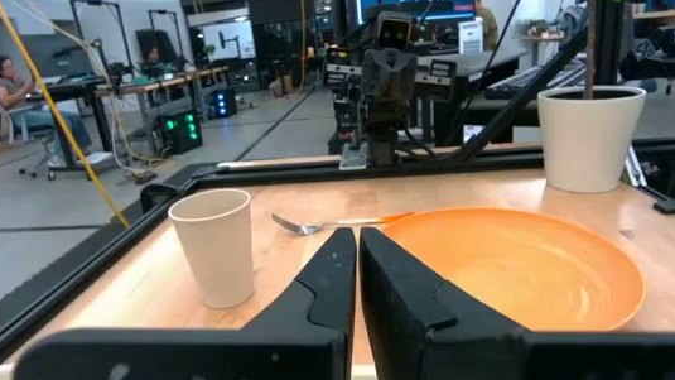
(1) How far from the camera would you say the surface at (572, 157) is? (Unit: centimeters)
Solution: Its depth is about 59.4 cm.
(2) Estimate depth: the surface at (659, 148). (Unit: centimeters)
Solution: It's about 70.3 cm away.
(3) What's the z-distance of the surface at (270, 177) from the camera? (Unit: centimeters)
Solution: Approximately 77.8 cm.
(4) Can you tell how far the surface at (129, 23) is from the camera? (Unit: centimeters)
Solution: 519.4 cm, roughly.
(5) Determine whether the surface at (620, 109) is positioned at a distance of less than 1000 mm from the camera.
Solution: yes
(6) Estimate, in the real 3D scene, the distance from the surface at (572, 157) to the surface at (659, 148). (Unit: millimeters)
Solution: Somewhere around 233 mm.
